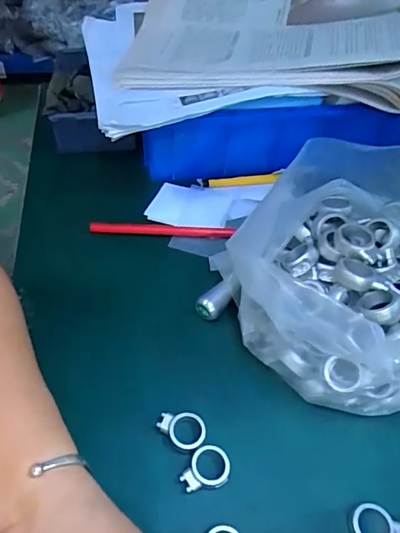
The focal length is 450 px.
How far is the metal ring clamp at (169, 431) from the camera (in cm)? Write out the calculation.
Edge pixels: (155, 426), (205, 426)
Physical size ≈ 3.5 cm
Size in pixels = 205 − 155 = 50 px
Depth = focal length × physical size / size in pixels = 450 × 3.5 / 50 = 31.5 cm
